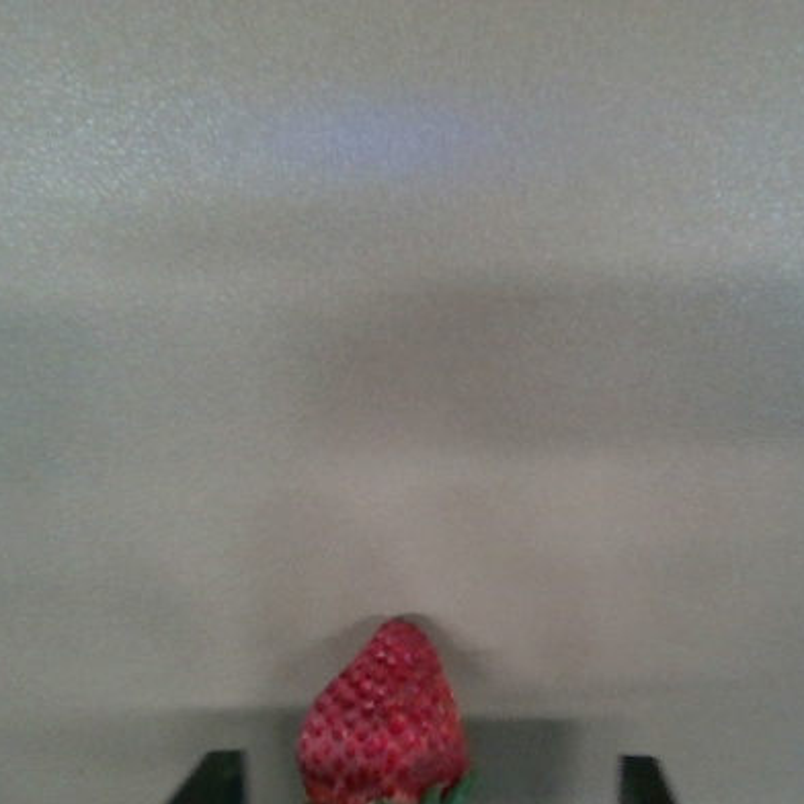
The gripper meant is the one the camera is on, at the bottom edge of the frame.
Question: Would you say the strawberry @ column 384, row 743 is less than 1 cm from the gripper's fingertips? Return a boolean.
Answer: False

